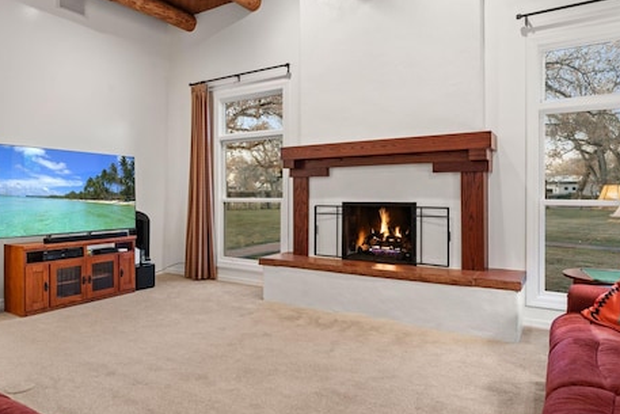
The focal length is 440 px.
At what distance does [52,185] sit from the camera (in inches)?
174

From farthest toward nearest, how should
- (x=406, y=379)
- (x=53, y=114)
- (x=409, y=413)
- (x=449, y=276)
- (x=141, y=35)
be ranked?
(x=141, y=35)
(x=53, y=114)
(x=449, y=276)
(x=406, y=379)
(x=409, y=413)

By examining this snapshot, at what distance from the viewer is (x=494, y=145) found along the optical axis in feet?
12.7

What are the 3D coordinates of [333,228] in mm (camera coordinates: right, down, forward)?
(233, 224, 4620)

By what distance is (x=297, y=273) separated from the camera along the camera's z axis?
172 inches

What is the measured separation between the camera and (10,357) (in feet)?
9.52

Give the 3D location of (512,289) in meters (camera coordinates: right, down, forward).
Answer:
(1.51, 0.62, 3.41)

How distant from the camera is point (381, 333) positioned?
3.55 meters

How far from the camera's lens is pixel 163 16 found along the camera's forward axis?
18.0 ft

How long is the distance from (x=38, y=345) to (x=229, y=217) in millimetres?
2965

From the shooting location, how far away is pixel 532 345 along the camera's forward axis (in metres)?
3.34

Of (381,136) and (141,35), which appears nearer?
(381,136)

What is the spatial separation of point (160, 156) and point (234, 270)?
6.21 ft

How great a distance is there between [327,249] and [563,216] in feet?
7.07

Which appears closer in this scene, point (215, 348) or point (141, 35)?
point (215, 348)

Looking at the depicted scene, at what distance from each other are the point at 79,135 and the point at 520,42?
463cm

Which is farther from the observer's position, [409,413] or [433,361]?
[433,361]

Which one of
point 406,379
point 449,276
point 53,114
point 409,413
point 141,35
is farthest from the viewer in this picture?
point 141,35

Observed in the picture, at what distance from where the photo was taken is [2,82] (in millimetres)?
4210

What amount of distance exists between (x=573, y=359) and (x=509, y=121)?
248 cm

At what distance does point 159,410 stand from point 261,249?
11.7 ft

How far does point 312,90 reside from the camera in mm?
4669

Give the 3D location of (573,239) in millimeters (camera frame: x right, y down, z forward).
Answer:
(2230, 274, 3874)
